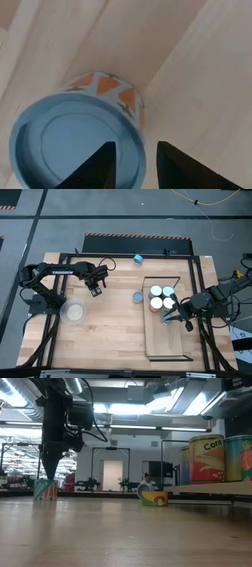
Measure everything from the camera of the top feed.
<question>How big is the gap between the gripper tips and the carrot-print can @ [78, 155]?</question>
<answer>29 mm.</answer>
